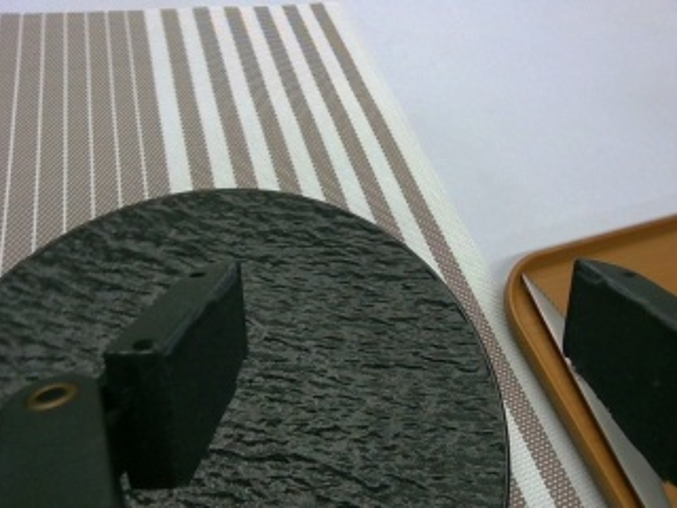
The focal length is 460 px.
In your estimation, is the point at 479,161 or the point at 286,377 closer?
the point at 286,377

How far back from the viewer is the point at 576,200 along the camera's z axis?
27.8cm

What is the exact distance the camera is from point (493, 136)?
305 millimetres

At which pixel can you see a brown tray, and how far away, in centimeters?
(661, 244), 25.9 centimeters

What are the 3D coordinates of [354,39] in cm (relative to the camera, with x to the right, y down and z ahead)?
(1.3, -16.5, 35.3)

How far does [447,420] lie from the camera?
17.6 centimetres

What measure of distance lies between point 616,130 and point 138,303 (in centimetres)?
33.5

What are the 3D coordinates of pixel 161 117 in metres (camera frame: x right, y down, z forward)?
(-0.105, -0.082, 0.282)

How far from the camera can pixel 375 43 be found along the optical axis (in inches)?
13.87

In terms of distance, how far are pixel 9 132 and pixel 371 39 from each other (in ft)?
0.809

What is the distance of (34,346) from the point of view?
174 mm

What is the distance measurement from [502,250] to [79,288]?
8.02 inches

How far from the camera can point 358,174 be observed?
27.1 cm

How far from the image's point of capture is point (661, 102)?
354 mm

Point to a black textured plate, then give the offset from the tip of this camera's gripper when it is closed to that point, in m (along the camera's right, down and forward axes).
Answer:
(324, 413), offset (-0.023, 0.054, 0.064)

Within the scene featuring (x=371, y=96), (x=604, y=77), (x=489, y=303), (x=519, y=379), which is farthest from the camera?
(x=604, y=77)

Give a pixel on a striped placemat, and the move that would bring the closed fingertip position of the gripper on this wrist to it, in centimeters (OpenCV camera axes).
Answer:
(132, 96), offset (-14.3, -10.4, 17.7)

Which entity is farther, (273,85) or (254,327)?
(273,85)

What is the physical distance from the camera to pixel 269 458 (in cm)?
16.6

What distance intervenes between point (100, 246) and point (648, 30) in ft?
1.661
